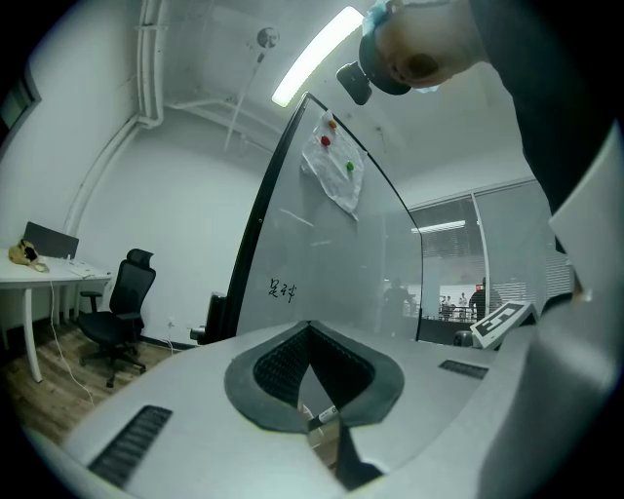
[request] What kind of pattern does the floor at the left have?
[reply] Brown wood-grain planks
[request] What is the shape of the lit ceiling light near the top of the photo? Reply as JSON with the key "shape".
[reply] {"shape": "long narrow strip"}
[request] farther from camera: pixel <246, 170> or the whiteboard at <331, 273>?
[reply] pixel <246, 170>
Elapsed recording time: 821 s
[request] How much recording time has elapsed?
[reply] 821 s
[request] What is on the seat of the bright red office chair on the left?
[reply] The office chair is black, not red, and its seat looks empty.
